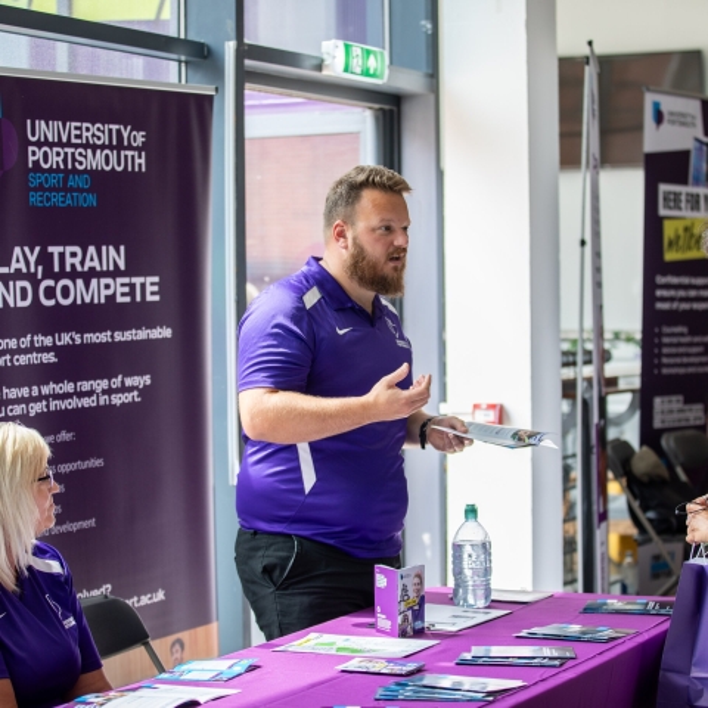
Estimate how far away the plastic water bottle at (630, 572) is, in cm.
639.1
